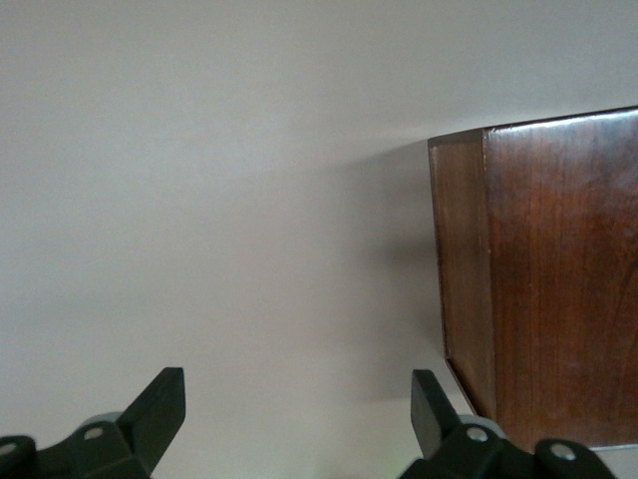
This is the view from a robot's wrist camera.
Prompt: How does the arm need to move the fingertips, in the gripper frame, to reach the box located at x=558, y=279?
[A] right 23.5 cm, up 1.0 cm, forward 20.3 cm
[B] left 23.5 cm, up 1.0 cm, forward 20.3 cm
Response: A

